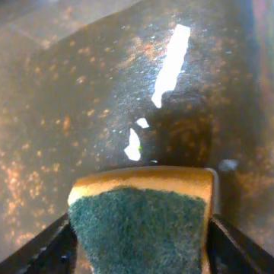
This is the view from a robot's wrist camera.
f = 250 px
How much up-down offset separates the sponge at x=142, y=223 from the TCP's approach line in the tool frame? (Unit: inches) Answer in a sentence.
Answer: Moving 0.3 in up aligns it.
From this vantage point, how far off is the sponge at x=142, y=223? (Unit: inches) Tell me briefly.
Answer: Around 3.3 in.
